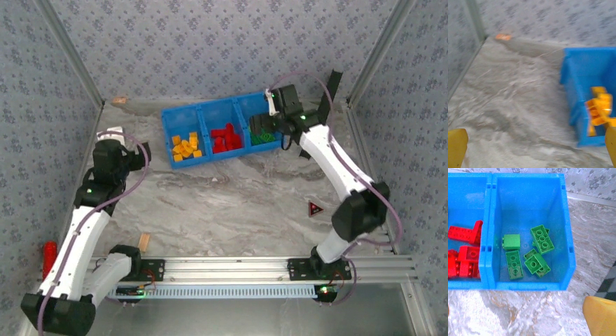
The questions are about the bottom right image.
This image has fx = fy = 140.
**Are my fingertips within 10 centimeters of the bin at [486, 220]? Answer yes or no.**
No.

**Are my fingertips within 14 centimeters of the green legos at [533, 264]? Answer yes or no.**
No.

